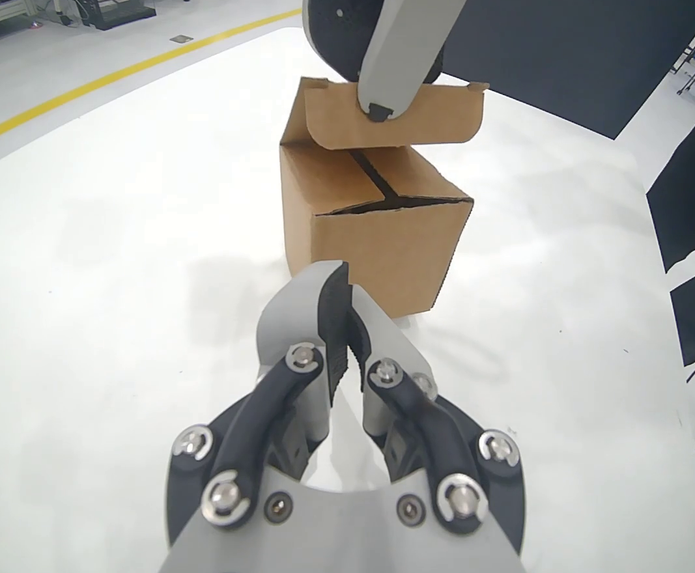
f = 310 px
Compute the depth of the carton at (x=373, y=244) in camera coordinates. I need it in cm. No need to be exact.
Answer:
That's 15 cm.
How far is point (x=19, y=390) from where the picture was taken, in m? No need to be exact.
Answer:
Point (x=19, y=390) sits about 0.16 m away.
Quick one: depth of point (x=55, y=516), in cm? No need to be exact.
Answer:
The camera is 13 cm from point (x=55, y=516).
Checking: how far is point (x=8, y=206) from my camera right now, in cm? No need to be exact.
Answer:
Roughly 23 cm.
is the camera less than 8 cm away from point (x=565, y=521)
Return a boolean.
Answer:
false
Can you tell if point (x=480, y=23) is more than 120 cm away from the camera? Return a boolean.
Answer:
false
